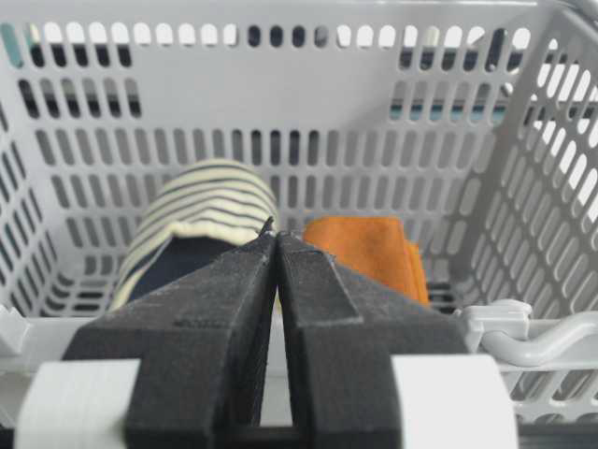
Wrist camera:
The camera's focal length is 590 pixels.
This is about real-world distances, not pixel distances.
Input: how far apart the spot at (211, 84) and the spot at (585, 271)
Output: I'd say 28.2 centimeters.
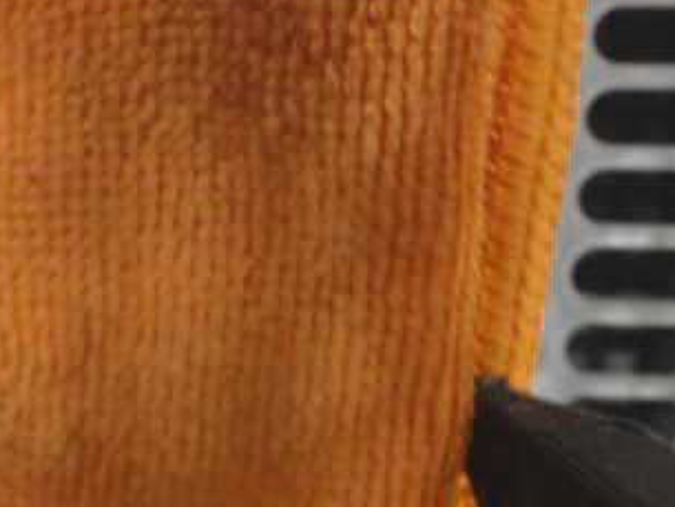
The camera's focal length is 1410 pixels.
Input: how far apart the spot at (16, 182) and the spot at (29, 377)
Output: I'd say 2.1 centimeters.
